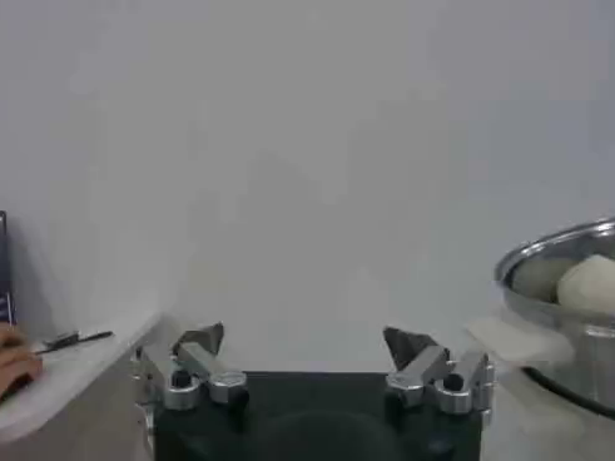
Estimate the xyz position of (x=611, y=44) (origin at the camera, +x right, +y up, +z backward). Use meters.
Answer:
(0.437, 0.268, -0.617)

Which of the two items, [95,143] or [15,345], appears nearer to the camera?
[15,345]

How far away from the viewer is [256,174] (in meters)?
0.699

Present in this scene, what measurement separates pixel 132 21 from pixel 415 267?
63.3cm

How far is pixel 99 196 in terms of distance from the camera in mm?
723

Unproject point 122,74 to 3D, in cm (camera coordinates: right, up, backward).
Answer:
(-32.0, 26.9, -69.3)

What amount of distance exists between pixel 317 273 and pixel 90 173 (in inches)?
17.41

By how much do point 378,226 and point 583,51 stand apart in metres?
0.389

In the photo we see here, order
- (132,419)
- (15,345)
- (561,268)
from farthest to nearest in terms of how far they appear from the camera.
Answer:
(132,419), (15,345), (561,268)

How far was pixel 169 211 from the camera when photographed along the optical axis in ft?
2.354

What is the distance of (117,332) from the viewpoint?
25.17 inches

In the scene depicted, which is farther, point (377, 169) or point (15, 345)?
point (377, 169)

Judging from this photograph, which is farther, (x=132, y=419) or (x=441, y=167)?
(x=132, y=419)

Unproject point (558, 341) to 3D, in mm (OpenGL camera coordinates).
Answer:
(176, -78, -299)

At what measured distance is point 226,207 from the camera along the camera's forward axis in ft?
2.328

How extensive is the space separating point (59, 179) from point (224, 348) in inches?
16.93

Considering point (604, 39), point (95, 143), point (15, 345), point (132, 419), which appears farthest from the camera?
point (132, 419)

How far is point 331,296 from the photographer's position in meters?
0.718

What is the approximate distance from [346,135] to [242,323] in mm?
373

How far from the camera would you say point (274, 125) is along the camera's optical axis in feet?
2.255

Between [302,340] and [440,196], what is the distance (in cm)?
33.9

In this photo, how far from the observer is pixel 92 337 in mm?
633

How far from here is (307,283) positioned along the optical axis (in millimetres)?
718
